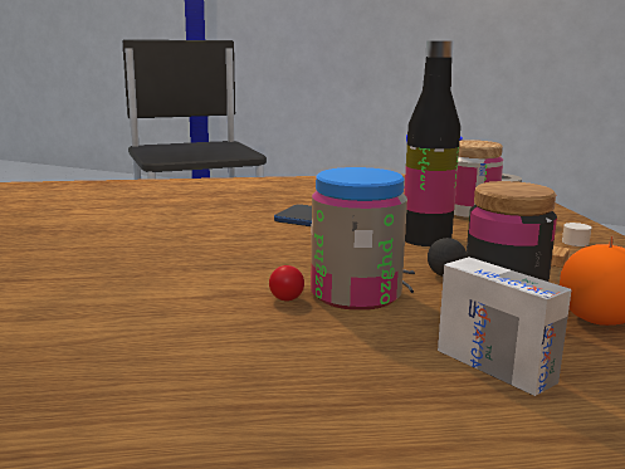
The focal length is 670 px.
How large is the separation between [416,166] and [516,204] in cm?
26.2

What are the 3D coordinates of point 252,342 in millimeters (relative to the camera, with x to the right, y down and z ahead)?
(-48, 87, 531)

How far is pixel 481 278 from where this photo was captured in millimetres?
476

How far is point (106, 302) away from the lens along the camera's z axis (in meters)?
0.607

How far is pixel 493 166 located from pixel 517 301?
452 mm

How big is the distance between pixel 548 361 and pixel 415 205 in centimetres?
34.4

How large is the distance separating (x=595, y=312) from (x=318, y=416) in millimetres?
266

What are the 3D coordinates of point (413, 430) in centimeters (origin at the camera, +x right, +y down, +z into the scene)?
(6.3, 12.3, 41.5)

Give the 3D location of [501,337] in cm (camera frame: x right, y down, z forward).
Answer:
(13.3, 7.3, 47.1)

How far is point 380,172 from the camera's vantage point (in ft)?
2.008

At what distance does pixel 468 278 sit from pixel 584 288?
5.09 inches

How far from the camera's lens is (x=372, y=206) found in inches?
22.32

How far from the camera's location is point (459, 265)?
49.7 centimetres

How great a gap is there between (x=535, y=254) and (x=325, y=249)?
0.176 meters

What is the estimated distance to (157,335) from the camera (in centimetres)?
54.2

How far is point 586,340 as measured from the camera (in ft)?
1.791

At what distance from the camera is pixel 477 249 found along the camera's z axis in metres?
0.538

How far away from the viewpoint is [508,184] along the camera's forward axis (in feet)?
1.824
